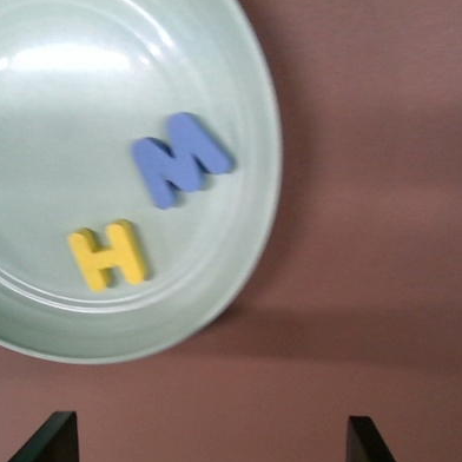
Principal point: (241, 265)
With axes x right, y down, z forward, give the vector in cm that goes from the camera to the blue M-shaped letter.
(-3.0, -4.2, 19.7)

